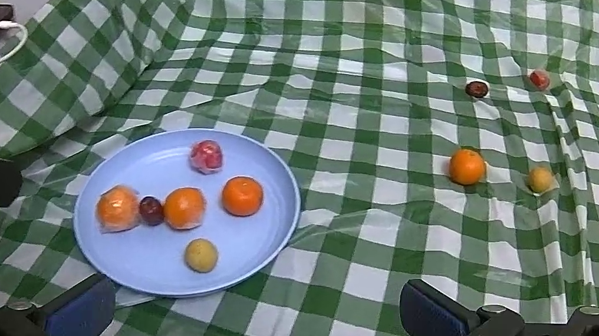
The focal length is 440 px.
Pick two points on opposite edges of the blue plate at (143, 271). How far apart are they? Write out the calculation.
Real span ~ 20.1 cm
Edges: (73, 213), (299, 213)
Span in the image = 299 - 73 = 226 px
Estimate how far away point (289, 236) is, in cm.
35.1
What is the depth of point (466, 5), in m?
0.589
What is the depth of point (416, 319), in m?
0.117
